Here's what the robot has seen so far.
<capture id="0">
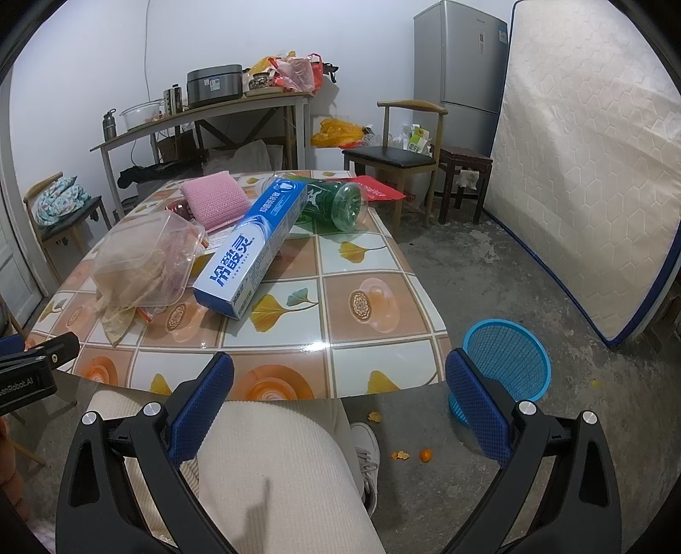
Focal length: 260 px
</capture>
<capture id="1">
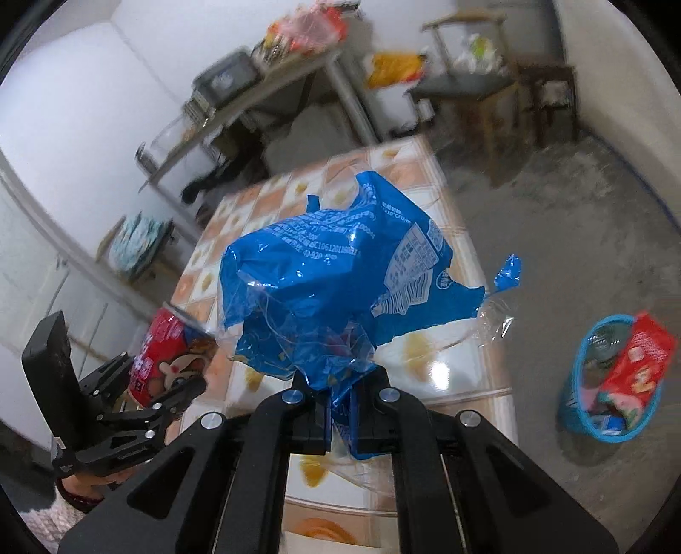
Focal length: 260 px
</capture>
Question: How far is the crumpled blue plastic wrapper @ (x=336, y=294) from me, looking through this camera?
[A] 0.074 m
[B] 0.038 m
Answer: [A]

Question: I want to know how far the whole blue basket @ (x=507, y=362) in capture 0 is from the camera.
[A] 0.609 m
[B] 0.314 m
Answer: [A]

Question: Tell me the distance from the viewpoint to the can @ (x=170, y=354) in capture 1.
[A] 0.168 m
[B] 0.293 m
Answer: [A]

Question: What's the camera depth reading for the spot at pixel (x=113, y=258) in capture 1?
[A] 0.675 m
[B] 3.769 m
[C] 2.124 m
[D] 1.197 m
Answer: [D]

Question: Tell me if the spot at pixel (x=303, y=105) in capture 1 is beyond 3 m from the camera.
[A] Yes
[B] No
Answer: [B]

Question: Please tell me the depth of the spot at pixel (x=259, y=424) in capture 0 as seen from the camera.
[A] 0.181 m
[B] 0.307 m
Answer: [A]

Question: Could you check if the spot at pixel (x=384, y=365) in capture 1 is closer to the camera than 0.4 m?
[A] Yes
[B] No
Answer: [A]

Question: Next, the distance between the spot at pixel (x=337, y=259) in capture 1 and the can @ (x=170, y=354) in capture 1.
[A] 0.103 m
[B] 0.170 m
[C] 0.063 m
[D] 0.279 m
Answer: [B]

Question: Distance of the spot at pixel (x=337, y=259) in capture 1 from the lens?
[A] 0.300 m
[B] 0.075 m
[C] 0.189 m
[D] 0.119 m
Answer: [B]

